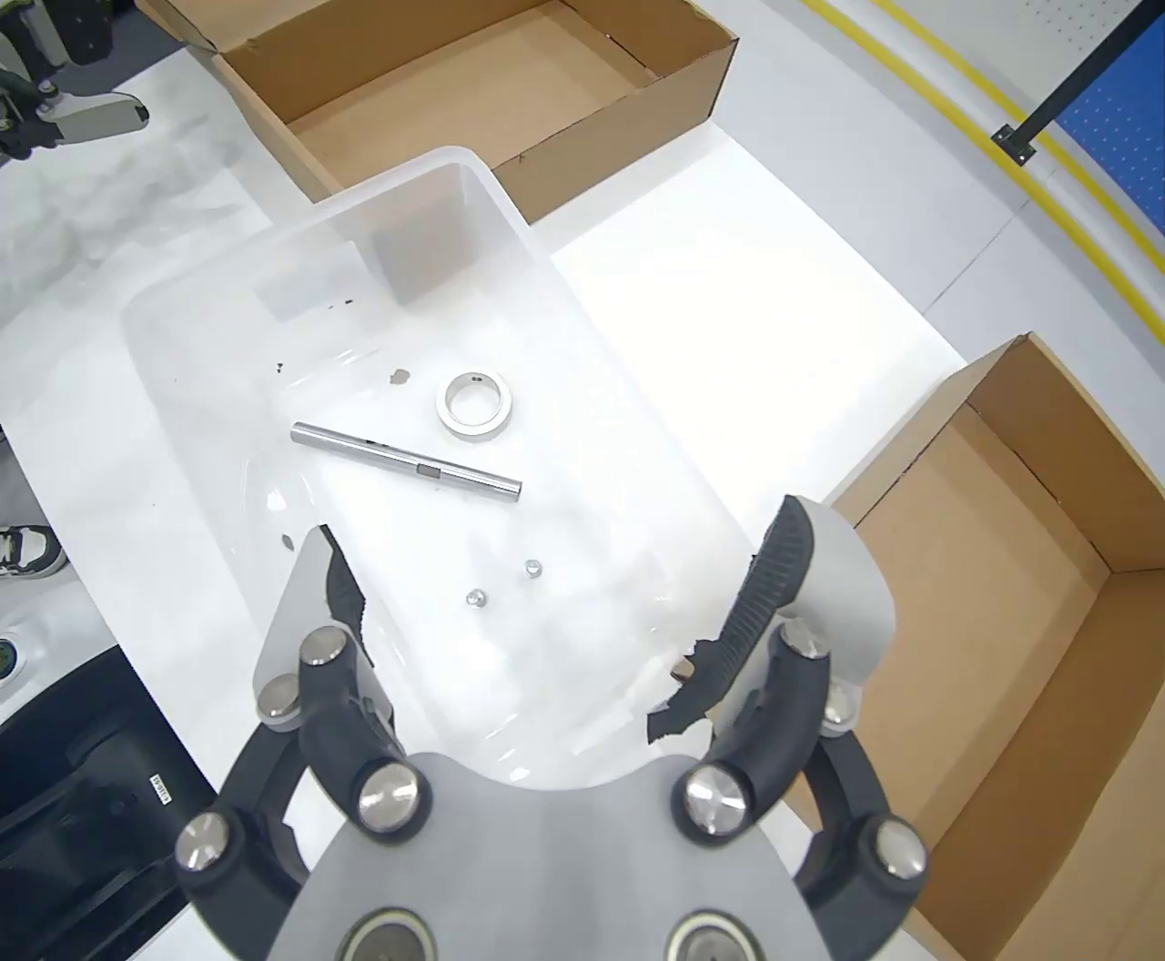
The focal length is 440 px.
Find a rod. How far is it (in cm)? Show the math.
Position in the image: (407, 459)
Edge pixels: (291, 431), (520, 493)
Apparent span = sqrt((520 - 291)^2 + (493 - 431)^2) = 237 px
Actual span: about 15.4 cm
Distance from the camera = focal length * actual span / apparent span = 440 * 15.4 / 237 = 28.6 cm
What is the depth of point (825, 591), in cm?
8.0
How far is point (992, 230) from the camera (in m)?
1.143
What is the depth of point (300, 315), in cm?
26.0
